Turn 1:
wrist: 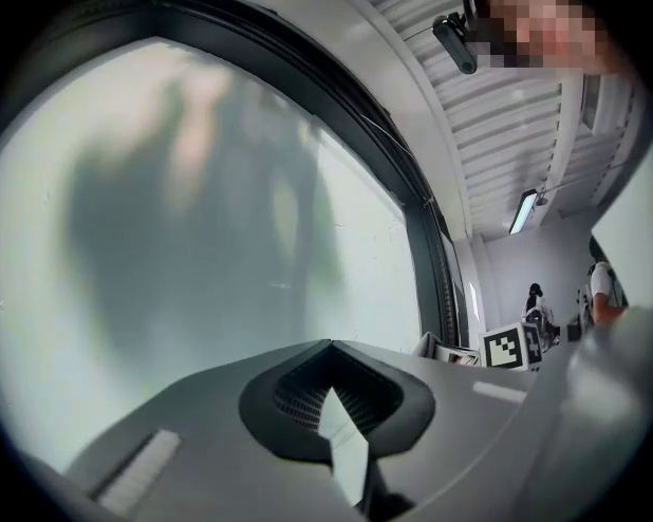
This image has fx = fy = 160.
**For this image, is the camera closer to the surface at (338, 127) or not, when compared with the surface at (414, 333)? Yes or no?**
yes

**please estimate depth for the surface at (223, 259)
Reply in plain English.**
Estimated at 0.125 m.

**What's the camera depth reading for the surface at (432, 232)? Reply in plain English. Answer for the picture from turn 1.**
Approximately 0.448 m.

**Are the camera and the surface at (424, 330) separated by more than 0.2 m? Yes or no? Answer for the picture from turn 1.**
yes

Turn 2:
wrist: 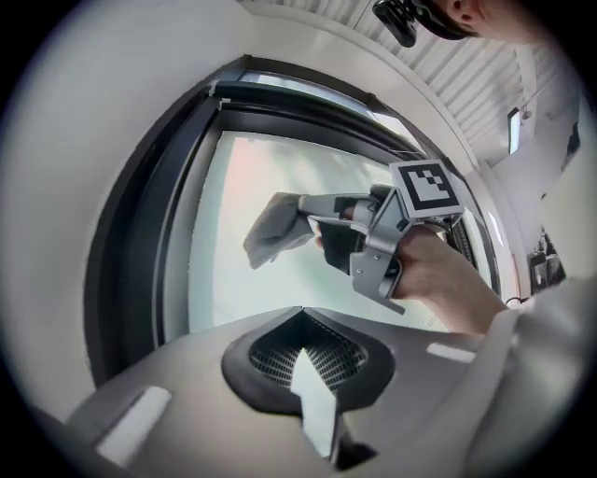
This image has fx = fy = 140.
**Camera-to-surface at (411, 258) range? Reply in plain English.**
Looks like 0.123 m.

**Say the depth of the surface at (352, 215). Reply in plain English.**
The depth is 0.147 m.

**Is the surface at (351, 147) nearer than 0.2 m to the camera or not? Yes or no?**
no

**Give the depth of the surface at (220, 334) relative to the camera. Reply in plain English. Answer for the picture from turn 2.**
0.061 m.

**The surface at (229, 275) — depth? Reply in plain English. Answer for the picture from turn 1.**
Estimated at 0.126 m.

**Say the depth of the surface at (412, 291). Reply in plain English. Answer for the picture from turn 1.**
Roughly 0.416 m from the viewpoint.

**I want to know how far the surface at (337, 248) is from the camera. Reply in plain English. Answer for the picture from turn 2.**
Roughly 0.164 m from the viewpoint.

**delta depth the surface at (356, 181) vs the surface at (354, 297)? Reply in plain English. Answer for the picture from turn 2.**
Looks like 0.110 m.

